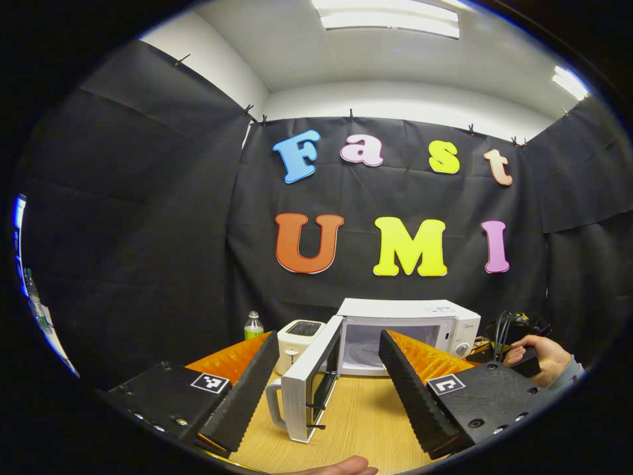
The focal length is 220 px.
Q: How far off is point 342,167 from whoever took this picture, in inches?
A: 39.6 in
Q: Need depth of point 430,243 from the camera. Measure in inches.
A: 34.0 in
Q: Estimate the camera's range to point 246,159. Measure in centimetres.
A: 105.1 cm
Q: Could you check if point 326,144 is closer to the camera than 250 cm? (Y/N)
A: Y
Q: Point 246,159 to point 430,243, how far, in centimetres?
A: 106.4 cm
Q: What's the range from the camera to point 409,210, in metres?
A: 0.917 m
